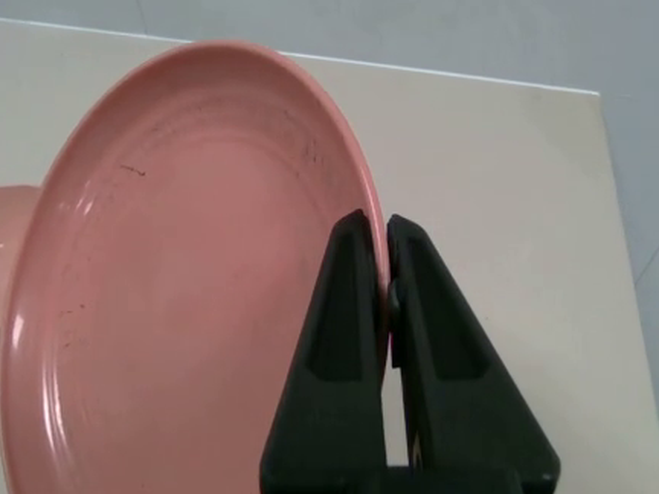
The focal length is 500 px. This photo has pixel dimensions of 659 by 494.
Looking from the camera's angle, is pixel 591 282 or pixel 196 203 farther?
pixel 591 282

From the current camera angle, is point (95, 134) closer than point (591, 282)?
Yes

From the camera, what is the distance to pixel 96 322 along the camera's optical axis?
0.589 feet

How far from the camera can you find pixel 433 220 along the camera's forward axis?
0.427 meters

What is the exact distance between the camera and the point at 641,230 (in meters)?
0.678

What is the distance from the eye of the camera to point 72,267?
18.5 cm

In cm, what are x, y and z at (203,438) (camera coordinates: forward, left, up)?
(15.0, 3.8, -5.7)

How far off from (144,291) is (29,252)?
0.050 meters

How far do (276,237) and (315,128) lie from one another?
3.3 centimetres

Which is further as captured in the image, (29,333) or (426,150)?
(426,150)

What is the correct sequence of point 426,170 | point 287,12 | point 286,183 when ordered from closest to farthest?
point 286,183, point 426,170, point 287,12

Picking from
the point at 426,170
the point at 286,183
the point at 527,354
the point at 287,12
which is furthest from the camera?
the point at 287,12

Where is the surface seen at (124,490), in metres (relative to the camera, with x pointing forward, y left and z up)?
(0.158, 0.064, -0.076)

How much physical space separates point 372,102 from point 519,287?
29.6 cm

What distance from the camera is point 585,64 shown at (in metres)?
0.556

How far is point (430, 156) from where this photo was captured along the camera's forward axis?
1.623 feet

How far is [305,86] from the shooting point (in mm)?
125

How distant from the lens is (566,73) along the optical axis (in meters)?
0.569

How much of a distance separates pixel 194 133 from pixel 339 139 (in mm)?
66

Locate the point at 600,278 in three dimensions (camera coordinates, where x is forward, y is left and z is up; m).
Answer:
(0.373, -0.207, -0.024)

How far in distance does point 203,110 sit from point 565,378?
27.8 cm

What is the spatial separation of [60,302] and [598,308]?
33.9 cm

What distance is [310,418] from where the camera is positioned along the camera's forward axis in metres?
0.070
